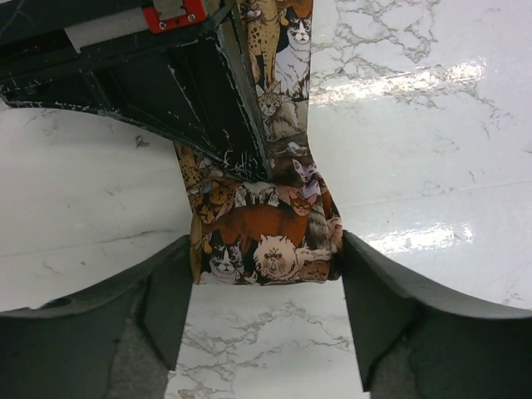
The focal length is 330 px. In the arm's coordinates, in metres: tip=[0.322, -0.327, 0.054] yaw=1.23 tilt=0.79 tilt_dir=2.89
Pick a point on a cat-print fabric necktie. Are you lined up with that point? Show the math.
Cat-print fabric necktie: at (264, 233)
Spot straight below the gripper: (267, 241)
Offset right in the image ≈ 0.000 m
Offset up in the image ≈ 0.005 m
Image right, in the arm's axes = (cos(yaw), sin(yaw)) = (cos(1.23), sin(1.23)) = (0.334, 0.942)
Image up, in the arm's axes = (-sin(yaw), cos(yaw)) = (-0.942, 0.334)
Move = offset right × image right + offset up × image up = 0.000 × (0.334, 0.942) + 0.005 × (-0.942, 0.334) = (-0.005, 0.002) m
Goal = tip + move = (0.322, -0.327) + (-0.005, 0.002) = (0.317, -0.325) m
Distance to move = √((-0.005)² + 0.002²) = 0.005 m
Lined up (within 0.02 m)? 0.005 < 0.02, so yes
